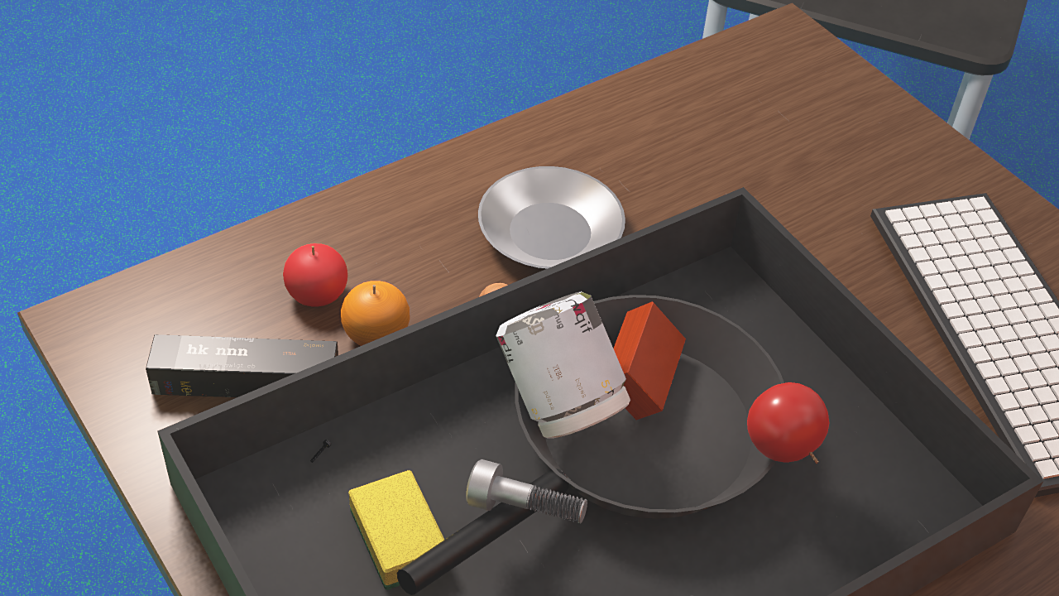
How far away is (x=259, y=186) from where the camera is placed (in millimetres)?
2302

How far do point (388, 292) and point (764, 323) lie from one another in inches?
14.22

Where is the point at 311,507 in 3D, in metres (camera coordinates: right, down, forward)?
(-0.183, 0.176, 1.163)

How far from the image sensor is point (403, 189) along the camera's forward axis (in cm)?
143.6

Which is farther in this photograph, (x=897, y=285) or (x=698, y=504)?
(x=897, y=285)

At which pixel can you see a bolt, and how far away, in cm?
[519, 493], 108.8 cm

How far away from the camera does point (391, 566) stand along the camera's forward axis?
1096 mm

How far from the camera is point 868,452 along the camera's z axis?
4.040 ft

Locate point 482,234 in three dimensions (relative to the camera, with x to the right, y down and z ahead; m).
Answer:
(-0.047, -0.064, 1.396)

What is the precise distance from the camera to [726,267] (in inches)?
54.24

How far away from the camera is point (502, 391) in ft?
4.124

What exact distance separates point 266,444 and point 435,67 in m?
1.449

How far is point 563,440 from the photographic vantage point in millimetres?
1218

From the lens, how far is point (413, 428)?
4.017ft

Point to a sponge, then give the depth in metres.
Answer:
(394, 523), 1.123 metres

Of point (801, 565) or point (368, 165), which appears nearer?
point (801, 565)

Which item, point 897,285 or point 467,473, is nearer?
point 467,473

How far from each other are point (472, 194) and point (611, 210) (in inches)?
5.80

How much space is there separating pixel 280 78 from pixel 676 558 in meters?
1.586
